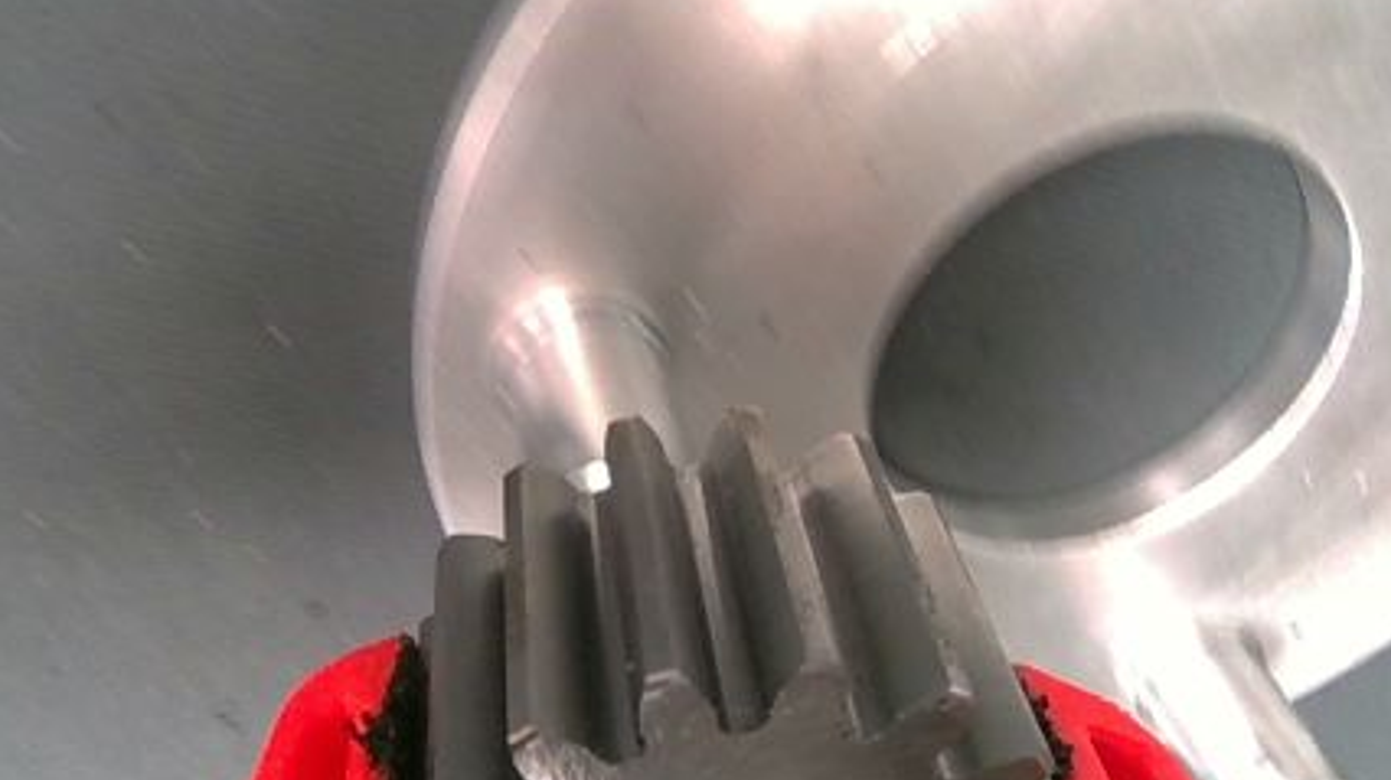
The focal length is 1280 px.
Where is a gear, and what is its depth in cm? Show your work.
Position in the image: (742, 755)
Edge pixels: (431, 758), (1030, 717)
Size in the image = sqrt((1030 - 431)**2 + (758 - 717)**2) = 600 px
Physical size ~ 3.5 cm
Depth = focal length * physical size / size in the image = 1280 * 3.5 / 600 = 7.5 cm
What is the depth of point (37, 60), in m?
0.100
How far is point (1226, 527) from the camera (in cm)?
14.4
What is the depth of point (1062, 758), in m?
0.081
